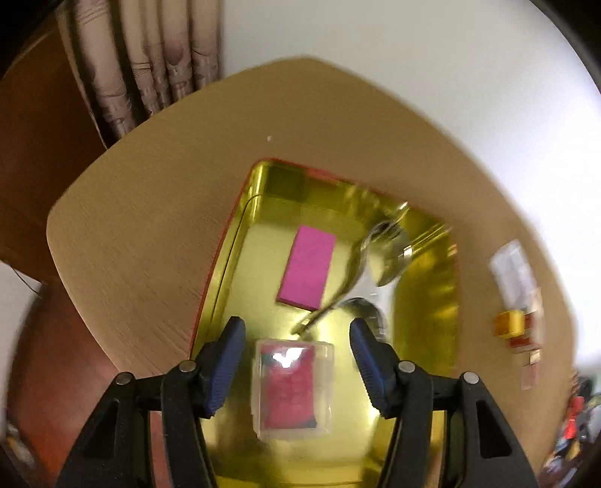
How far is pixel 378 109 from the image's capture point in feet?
1.010

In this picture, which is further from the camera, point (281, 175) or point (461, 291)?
point (461, 291)

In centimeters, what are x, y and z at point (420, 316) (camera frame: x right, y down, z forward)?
(10.8, 5.2, 18.0)

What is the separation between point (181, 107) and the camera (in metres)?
0.236

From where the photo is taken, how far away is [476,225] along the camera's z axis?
0.251 meters

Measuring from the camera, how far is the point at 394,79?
334 millimetres

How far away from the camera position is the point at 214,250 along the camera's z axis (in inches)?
6.87

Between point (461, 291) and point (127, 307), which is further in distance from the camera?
point (461, 291)

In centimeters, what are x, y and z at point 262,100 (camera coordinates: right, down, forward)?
(-4.8, -21.3, 26.1)

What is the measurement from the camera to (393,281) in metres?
0.180

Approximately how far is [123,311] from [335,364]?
0.173 m

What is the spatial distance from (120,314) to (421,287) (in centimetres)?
26.1

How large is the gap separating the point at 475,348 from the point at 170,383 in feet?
0.905

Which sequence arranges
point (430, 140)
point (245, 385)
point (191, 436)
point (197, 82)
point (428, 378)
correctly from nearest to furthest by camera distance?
1. point (191, 436)
2. point (428, 378)
3. point (245, 385)
4. point (430, 140)
5. point (197, 82)

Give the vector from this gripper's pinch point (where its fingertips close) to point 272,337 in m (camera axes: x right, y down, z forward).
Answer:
(-0.018, 0.024, 0.030)

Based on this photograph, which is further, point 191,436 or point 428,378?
point 428,378

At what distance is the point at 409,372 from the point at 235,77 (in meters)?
0.422

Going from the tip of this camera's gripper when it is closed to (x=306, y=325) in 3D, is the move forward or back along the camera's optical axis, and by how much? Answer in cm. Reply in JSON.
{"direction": "forward", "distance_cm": 3.7}

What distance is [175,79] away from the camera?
44.7 cm

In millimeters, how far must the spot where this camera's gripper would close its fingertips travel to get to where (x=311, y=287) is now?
41

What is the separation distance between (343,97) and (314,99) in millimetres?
58

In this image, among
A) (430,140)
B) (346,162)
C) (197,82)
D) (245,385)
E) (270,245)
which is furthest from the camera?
(197,82)

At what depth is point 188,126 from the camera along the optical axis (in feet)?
0.729

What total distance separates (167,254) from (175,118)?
0.191 meters

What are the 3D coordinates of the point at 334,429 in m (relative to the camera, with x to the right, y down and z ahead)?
(0.028, 0.133, 0.140)

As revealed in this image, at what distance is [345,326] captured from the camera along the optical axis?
0.564 ft

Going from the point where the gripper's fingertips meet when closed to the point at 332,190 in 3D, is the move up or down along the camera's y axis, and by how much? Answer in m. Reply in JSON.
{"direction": "up", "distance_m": 0.089}
